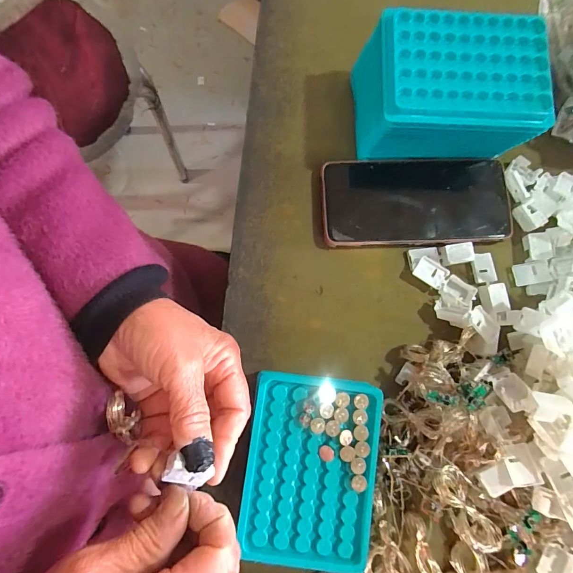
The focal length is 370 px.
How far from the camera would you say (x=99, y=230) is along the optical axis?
244mm

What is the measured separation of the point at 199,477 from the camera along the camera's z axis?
0.221 m

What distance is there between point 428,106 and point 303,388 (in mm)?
232

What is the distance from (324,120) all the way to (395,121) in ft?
0.283

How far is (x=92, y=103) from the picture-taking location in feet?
1.874

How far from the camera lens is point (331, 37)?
1.201 ft

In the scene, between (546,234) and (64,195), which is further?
(546,234)

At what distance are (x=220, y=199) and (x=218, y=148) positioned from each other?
159 mm

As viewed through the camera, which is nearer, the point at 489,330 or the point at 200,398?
the point at 200,398

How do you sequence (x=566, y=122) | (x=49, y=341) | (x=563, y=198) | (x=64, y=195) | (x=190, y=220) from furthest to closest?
(x=190, y=220)
(x=563, y=198)
(x=566, y=122)
(x=64, y=195)
(x=49, y=341)

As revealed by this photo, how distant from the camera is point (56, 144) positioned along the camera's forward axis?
0.255m

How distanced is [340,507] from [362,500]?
1.7cm

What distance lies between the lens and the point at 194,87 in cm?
110.5

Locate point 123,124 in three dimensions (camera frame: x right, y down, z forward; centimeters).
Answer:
(-27.7, -27.3, 61.3)

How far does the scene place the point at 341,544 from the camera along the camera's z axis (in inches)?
10.55

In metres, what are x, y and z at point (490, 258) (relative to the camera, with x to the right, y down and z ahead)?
(0.181, -0.025, 0.333)

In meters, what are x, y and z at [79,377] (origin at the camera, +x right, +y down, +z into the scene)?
(-0.130, 0.057, 0.225)

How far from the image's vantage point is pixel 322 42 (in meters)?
0.365

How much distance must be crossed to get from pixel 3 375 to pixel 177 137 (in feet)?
3.333

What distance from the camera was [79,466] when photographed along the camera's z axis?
0.761ft

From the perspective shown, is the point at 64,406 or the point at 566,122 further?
the point at 566,122

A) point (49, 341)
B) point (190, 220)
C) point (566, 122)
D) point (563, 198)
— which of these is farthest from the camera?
point (190, 220)
